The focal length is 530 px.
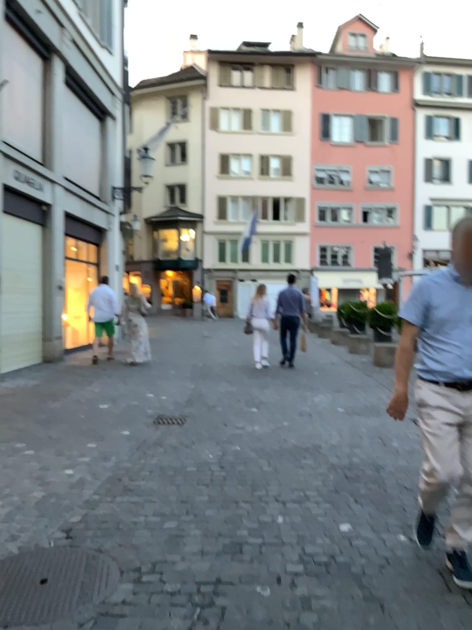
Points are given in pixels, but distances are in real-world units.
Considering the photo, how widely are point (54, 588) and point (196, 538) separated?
0.76 meters

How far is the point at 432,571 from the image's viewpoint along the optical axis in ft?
8.27

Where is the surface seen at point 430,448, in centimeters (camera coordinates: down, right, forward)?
(67, 93, 252)

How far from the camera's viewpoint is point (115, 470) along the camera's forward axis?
402 cm

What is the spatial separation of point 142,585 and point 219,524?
705mm

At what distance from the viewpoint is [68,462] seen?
419 centimetres

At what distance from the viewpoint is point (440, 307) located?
8.30 ft

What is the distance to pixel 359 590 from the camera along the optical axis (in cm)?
233

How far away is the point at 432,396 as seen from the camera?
2.54 meters

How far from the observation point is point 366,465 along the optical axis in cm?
411

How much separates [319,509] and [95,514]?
4.53 ft

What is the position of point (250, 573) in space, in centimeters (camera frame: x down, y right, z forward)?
(126, 7, 250)

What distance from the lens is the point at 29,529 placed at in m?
3.05

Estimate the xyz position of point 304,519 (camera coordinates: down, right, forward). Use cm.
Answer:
(124, 41, 310)

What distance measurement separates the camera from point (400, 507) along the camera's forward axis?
3.30 metres
